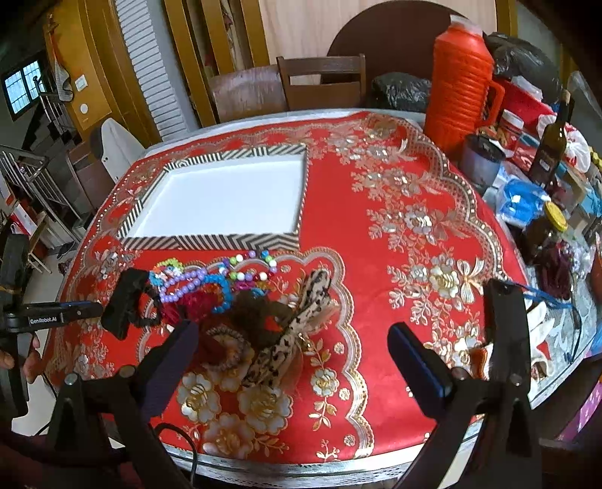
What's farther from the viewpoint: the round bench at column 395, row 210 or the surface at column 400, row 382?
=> round bench at column 395, row 210
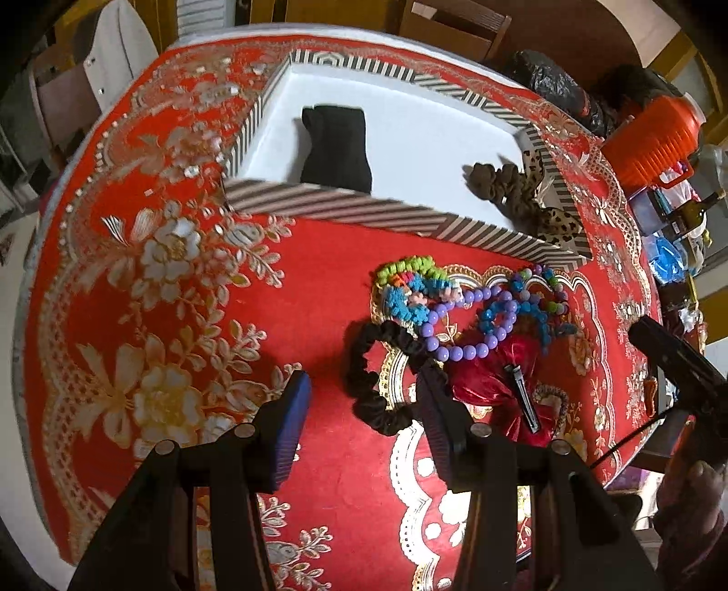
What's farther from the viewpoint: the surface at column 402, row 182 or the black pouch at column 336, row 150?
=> surface at column 402, row 182
